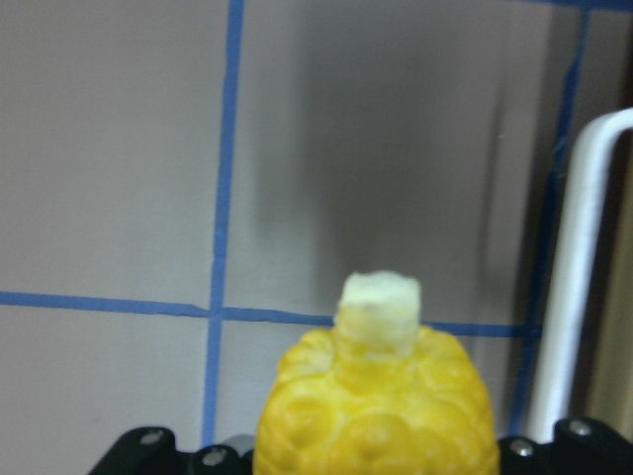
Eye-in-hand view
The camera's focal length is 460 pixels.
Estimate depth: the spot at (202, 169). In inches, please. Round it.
around 13 in
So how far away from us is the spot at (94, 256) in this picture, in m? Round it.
around 0.35 m
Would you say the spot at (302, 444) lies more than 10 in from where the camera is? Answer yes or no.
no
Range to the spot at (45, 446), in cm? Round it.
around 38 cm
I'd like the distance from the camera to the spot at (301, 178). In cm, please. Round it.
around 34 cm
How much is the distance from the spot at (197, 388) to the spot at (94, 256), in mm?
around 130 mm
